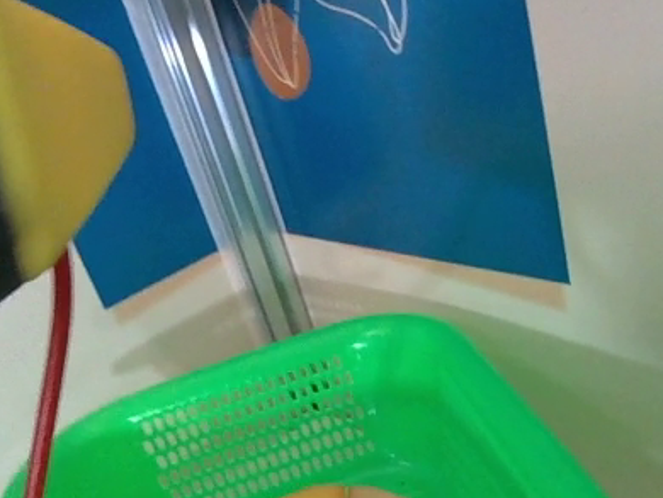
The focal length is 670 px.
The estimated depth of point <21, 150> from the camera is 80 millimetres.
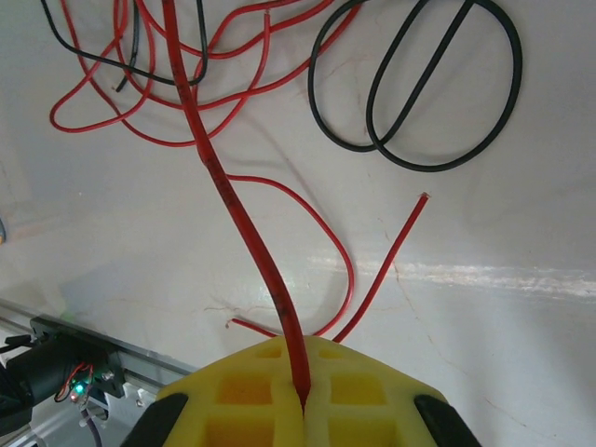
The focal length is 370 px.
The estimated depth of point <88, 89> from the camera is 302 millimetres.
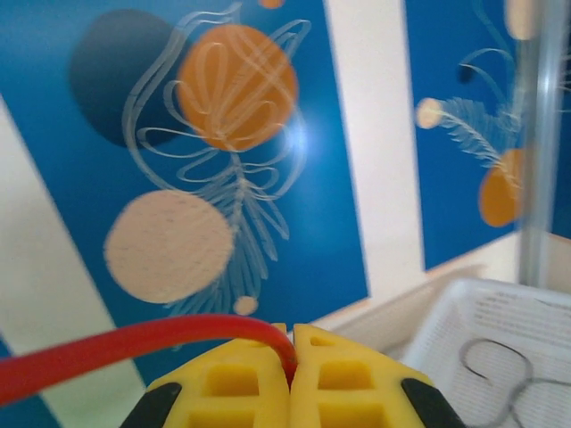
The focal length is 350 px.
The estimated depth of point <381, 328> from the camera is 699 millimetres.
